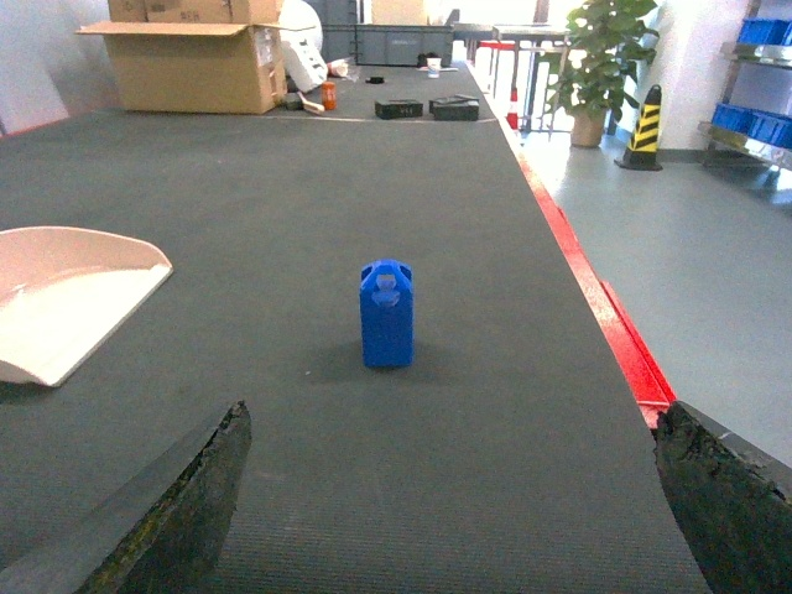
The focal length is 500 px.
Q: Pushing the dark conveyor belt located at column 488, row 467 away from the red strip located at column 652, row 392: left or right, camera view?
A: Left.
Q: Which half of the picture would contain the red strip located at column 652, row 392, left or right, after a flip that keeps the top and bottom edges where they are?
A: Left.
